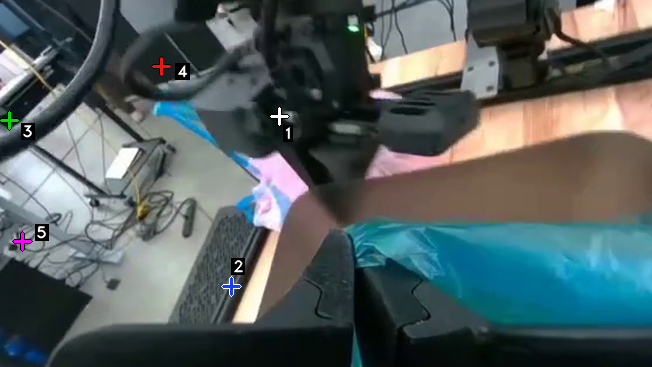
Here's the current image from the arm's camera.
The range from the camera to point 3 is 2.27 m.
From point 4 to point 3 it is 1.49 m.
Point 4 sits 3.52 m from the camera.
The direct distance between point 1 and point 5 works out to 2.78 m.
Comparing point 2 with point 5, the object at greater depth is point 5.
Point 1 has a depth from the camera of 0.20 m.
